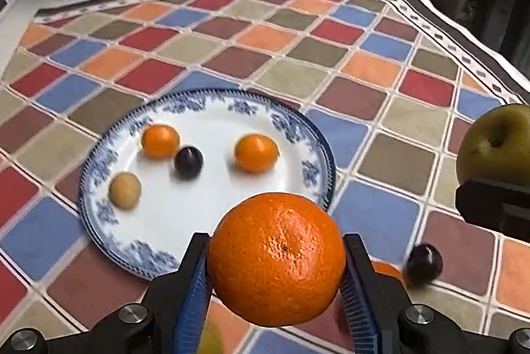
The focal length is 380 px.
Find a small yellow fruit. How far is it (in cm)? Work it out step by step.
Pixel: (125, 190)
Edges: (118, 209), (130, 172)
Size in pixels = √((130 − 118)² + (209 − 172)²) = 39 px
Real size ≈ 3.1 cm
Distance from the camera = focal length × real size ÷ size in pixels = 380 × 3.1 ÷ 39 = 30.2 cm
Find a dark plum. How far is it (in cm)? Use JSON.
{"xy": [188, 162], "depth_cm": 30.6}
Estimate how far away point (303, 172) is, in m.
0.318
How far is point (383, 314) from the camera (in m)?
0.080
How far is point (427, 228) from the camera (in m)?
0.290
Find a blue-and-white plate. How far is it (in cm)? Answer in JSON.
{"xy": [317, 161], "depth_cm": 32.4}
